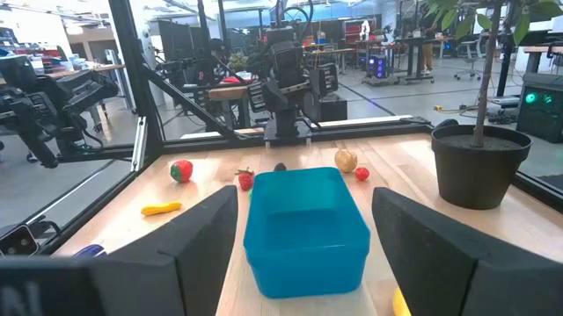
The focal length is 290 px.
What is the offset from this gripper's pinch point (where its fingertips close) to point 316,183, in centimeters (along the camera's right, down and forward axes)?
(4.5, 2.0, 32.6)

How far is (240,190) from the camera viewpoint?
0.55 meters

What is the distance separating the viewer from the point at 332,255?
272 mm

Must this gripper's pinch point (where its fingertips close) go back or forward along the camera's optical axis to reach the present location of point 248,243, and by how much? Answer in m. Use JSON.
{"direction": "forward", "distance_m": 0.187}

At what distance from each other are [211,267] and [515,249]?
0.07 m

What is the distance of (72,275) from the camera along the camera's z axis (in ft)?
0.12

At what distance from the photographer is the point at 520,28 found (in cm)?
36.7

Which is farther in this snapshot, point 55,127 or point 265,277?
point 55,127

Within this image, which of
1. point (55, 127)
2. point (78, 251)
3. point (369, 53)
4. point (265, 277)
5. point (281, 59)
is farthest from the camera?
point (369, 53)

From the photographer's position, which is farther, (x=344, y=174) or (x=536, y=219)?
(x=344, y=174)

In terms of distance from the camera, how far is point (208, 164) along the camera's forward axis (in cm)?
69.5

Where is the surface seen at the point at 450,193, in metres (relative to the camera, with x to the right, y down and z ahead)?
(0.257, 0.054, 0.429)

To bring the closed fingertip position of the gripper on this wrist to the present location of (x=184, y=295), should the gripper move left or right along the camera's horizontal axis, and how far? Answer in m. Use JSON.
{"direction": "left", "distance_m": 0.030}

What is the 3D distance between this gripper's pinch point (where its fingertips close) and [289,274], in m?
0.20

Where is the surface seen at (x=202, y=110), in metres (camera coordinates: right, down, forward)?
(-0.202, -0.125, 0.752)

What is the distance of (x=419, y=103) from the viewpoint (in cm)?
395.0

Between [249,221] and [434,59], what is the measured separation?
6.07 metres

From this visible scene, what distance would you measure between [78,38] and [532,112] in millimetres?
5929

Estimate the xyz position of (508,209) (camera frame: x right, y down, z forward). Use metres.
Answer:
(0.329, 0.075, 0.410)

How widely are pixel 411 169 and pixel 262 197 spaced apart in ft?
1.03

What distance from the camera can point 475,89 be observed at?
4411mm

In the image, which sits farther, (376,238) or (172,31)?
(172,31)

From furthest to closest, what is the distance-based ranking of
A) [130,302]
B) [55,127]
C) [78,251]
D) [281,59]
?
[55,127] → [281,59] → [78,251] → [130,302]

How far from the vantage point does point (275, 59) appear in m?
0.56

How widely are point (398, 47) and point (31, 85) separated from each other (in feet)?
16.91

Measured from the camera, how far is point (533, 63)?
310.4cm

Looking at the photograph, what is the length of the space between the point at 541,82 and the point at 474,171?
338.2 cm
